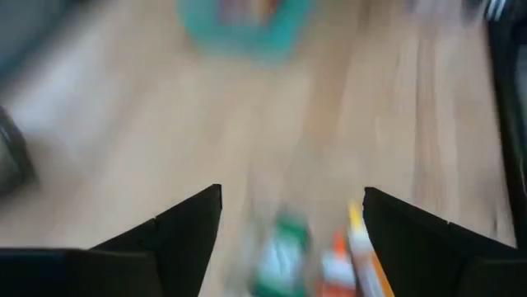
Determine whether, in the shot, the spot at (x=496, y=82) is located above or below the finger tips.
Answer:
above
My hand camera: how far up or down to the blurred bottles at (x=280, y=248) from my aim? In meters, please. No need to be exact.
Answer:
0.13 down
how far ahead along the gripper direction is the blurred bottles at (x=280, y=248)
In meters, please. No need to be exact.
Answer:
0.12
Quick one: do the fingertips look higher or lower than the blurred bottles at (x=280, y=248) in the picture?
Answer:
higher
